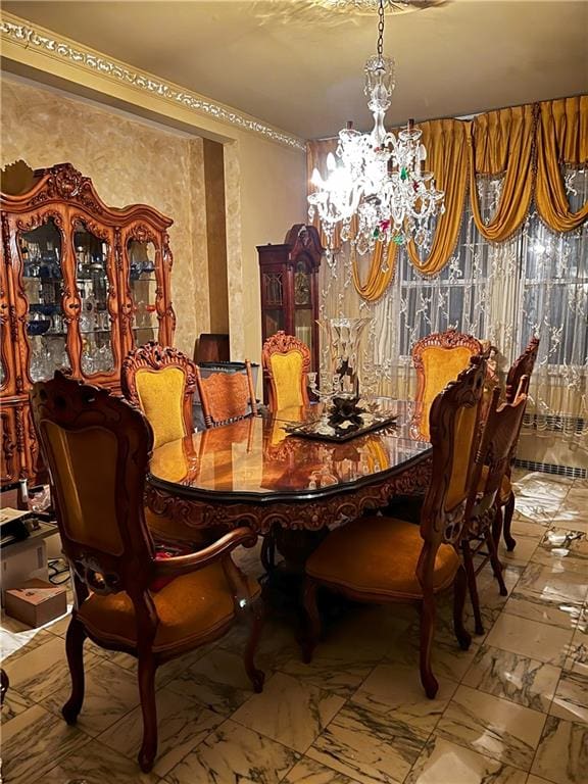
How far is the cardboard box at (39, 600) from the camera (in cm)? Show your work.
Endpoints: (3, 602), (67, 602)
Physical size ~ 27.7 cm
Size in pixels = 67 - 3 = 64 px
Focal length ~ 580 px
Distance from the camera = focal length * physical size / size in pixels = 580 * 27.7 / 64 = 251.0 cm
